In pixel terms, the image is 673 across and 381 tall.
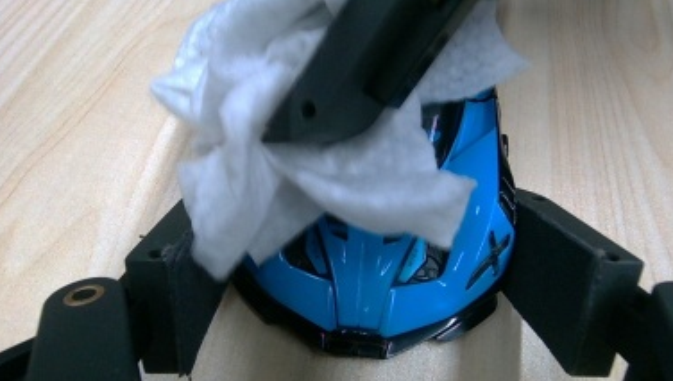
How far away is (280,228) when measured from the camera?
2.66 inches

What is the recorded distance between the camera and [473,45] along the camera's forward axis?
7.4cm

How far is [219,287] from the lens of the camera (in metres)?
0.081

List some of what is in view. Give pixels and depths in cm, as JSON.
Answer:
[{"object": "shiny blue toy car", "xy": [394, 265], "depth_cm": 7.6}, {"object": "white wipe", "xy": [340, 176], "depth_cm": 6.1}]

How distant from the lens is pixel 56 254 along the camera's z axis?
107mm

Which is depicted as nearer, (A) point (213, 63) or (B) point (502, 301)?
(A) point (213, 63)

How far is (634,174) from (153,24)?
17.9cm

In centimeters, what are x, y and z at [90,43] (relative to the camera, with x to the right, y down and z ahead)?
(-9.7, -5.8, 14.7)

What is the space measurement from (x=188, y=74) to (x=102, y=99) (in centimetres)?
8.2

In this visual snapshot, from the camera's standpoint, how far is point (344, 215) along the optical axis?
0.060m

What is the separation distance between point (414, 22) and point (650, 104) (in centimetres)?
12.6

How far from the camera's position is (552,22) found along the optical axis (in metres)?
0.153

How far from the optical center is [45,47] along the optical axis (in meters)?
0.146

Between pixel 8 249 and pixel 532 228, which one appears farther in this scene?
pixel 8 249

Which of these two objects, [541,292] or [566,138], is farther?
[566,138]

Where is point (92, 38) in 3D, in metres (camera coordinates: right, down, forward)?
(-0.097, -0.060, 0.148)

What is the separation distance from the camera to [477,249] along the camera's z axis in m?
0.077

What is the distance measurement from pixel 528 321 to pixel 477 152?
36 mm
